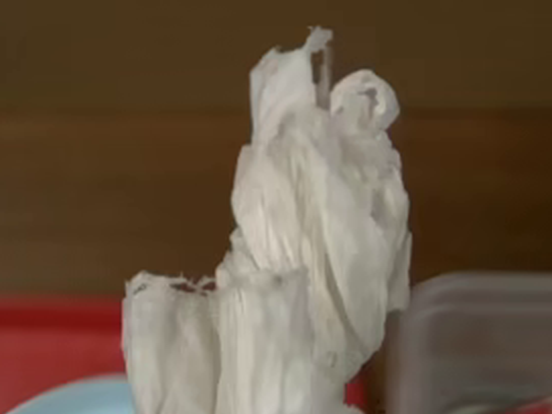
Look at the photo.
[request] Which has the lower depth value, the spot at (337, 21) or the spot at (520, 108)?
[reply] the spot at (337, 21)
[request] Report the depth value at the spot at (169, 90). [inches]
[reply] 15.8 in
[request] The spot at (120, 47) and the spot at (512, 346): which of them is farther from the lens?
[reply] the spot at (120, 47)
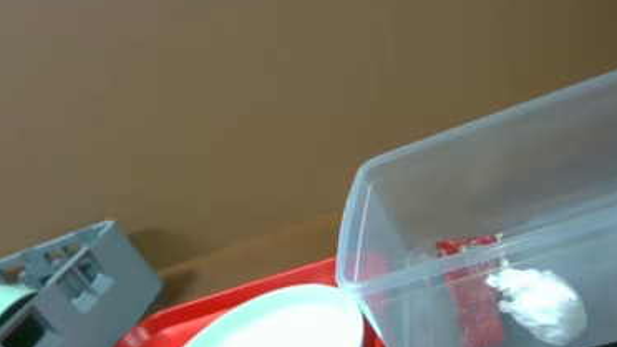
[request] Which has the lower depth value, the spot at (428, 191) or the spot at (282, 72)?
[reply] the spot at (428, 191)
[request] Report the depth value at the spot at (83, 233). [inches]
[reply] 26.6 in
[request] The spot at (576, 105) and the spot at (103, 103): which of them is farther from the lens?
[reply] the spot at (103, 103)
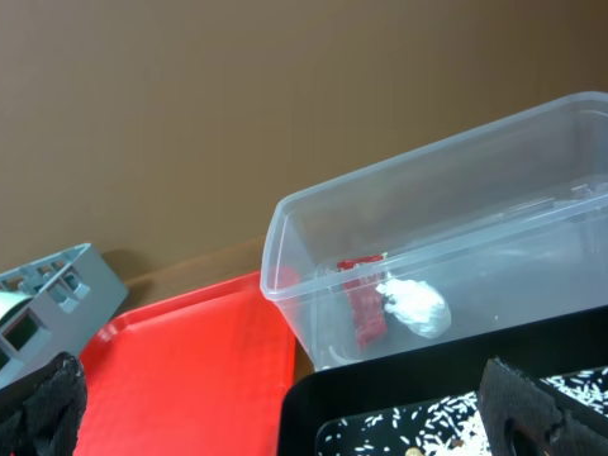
[request] Which has the lower depth value, the spot at (98, 385) or the spot at (587, 290)?
[reply] the spot at (587, 290)
[request] Report the depth value at the spot at (462, 151). [inches]
[reply] 16.3 in
[request] The spot at (15, 72) and the spot at (595, 219): which of them is farther from the lens?
[reply] the spot at (15, 72)
